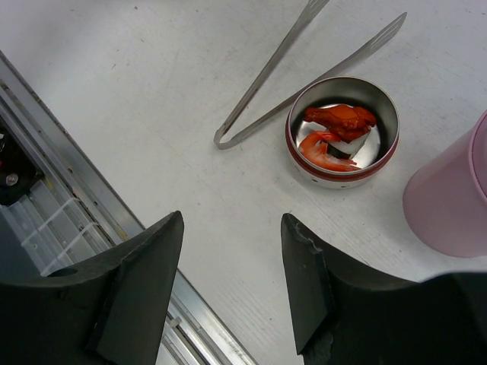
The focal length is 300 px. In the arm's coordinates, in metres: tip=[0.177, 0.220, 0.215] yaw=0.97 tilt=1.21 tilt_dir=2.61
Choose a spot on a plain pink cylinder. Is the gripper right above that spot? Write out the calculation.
Plain pink cylinder: at (444, 198)
Going straight down, the gripper lands at: (270, 255)
Offset right in the picture: about 0.147 m
Offset up in the picture: about 0.034 m
Picture right, in the arm's axes = (cos(yaw), sin(yaw)) = (cos(0.97), sin(0.97)) = (0.565, 0.825)
Picture up, in the arm's axes = (-sin(yaw), cos(yaw)) = (-0.825, 0.565)
Move = offset right * picture right + offset up * picture up = 0.147 * (0.565, 0.825) + 0.034 * (-0.825, 0.565) = (0.055, 0.140) m
Target = tip + move = (0.177, 0.220) + (0.055, 0.140) = (0.232, 0.360) m
Distance to move = sqrt(0.055^2 + 0.140^2) = 0.150 m
Lined up (within 0.02 m)? 0.150 >= 0.02, so no
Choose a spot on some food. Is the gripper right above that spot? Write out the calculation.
Food: at (344, 121)
Going straight down, the gripper lands at: (270, 255)
Offset right in the picture: about 0.083 m
Offset up in the picture: about 0.125 m
Picture right, in the arm's axes = (cos(yaw), sin(yaw)) = (cos(0.97), sin(0.97)) = (0.565, 0.825)
Picture up, in the arm's axes = (-sin(yaw), cos(yaw)) = (-0.825, 0.565)
Move = offset right * picture right + offset up * picture up = 0.083 * (0.565, 0.825) + 0.125 * (-0.825, 0.565) = (-0.056, 0.139) m
Target = tip + move = (0.177, 0.220) + (-0.056, 0.139) = (0.121, 0.359) m
Distance to move = sqrt((-0.056)^2 + 0.139^2) = 0.150 m
Lined up (within 0.02 m)? 0.150 >= 0.02, so no
